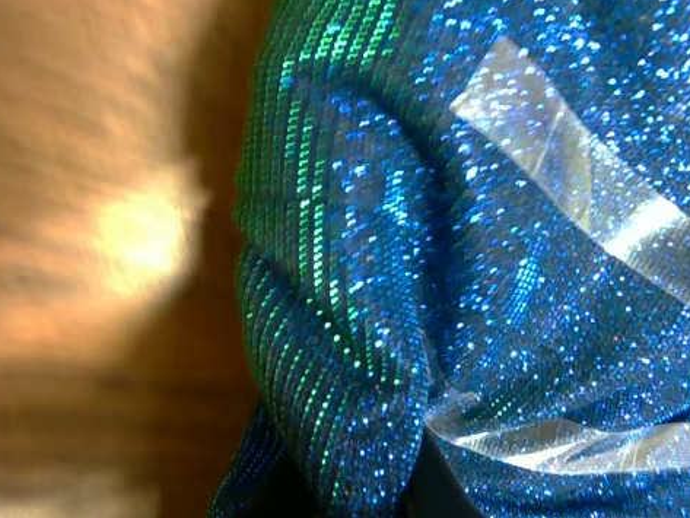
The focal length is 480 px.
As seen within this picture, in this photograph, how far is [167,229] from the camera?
92 millimetres

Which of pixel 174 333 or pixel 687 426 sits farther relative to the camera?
pixel 687 426

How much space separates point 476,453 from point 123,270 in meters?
0.10

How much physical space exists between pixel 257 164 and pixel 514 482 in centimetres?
11.3

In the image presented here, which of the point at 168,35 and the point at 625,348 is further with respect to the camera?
the point at 625,348

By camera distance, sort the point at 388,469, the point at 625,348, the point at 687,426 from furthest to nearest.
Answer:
the point at 687,426, the point at 625,348, the point at 388,469

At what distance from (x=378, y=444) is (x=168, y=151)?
0.06 m

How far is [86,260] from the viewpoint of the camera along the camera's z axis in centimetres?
8.7

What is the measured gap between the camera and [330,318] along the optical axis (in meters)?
0.08

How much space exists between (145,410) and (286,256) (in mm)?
43

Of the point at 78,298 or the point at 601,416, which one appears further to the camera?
the point at 601,416

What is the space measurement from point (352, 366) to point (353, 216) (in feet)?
0.09

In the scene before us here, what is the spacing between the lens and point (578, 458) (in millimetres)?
139

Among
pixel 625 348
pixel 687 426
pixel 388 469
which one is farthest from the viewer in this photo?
pixel 687 426

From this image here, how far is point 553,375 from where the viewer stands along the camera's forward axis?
127 mm

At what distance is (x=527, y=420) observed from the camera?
0.417ft

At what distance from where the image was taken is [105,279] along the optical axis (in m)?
0.09

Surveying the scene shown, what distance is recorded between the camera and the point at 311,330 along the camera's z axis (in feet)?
0.27

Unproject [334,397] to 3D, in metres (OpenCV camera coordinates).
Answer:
(-0.002, 0.022, 0.076)

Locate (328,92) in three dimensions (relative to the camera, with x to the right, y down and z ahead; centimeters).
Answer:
(-0.3, -3.2, 9.1)

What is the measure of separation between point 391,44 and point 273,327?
2.34 inches

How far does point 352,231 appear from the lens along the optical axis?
0.290 ft

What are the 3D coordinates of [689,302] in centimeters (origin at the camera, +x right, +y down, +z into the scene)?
(10.3, 1.3, 13.7)
